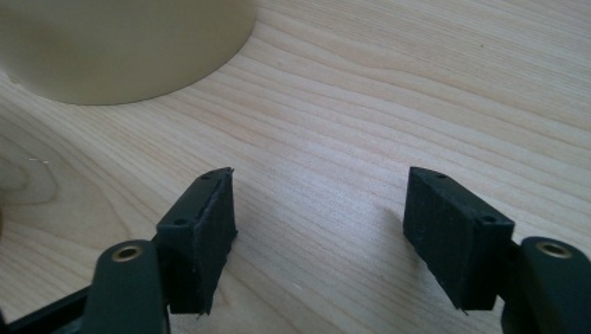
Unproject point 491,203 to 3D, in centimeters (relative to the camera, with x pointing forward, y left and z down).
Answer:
(11.3, -7.4, 1.4)

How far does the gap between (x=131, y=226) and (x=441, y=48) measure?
16.5cm

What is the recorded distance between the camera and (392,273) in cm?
9.9

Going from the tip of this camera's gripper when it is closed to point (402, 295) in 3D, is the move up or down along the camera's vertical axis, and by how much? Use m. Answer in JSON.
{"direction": "down", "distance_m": 0.035}

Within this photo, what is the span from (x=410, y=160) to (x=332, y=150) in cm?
3.2

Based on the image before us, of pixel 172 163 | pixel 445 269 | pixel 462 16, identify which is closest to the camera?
pixel 445 269

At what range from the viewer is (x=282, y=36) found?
0.160m

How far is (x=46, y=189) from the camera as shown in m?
0.113

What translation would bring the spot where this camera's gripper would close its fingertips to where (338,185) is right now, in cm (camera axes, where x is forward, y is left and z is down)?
(0.3, -0.8, 0.1)

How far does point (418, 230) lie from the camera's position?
8.3cm

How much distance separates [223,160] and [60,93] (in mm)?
78

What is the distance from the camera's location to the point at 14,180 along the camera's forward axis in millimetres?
116

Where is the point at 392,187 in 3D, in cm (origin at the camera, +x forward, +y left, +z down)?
(11.6, -3.7, 0.8)

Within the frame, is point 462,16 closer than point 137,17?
No

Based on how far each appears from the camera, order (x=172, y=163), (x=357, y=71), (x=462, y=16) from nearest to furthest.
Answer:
1. (x=172, y=163)
2. (x=357, y=71)
3. (x=462, y=16)

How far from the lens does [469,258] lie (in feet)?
0.208

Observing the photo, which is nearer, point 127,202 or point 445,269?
point 445,269

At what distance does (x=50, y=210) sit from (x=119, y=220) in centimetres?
2.6

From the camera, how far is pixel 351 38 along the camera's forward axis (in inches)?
6.29

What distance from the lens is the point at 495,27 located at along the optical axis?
0.166 m

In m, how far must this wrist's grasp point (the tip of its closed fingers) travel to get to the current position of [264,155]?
0.026

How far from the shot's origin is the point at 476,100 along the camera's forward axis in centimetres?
13.8

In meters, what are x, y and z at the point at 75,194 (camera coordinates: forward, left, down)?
(0.113, 0.082, 0.010)

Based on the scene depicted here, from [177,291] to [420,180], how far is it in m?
0.066

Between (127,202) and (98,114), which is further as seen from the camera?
(98,114)

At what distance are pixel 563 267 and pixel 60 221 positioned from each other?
0.142 m

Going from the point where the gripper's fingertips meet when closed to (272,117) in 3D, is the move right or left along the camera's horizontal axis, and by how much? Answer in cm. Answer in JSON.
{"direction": "left", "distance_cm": 1.9}
